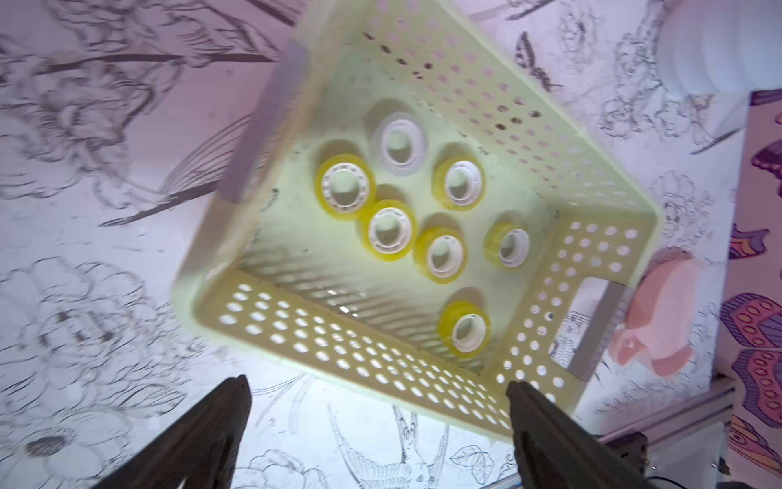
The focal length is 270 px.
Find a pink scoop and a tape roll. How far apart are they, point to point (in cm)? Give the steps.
Pink scoop: at (653, 338), depth ≈ 34.9 cm
Tape roll: at (346, 187), depth ≈ 22.7 cm
Offset across the image ≈ 40.8 cm
Depth offset = 34.9 − 22.7 = 12.2 cm
Distance = √(offset across the image² + depth offset²) = √(40.8² + 12.2²) = 42.6 cm
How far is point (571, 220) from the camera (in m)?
0.276
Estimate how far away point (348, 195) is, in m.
0.229
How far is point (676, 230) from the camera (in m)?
0.347
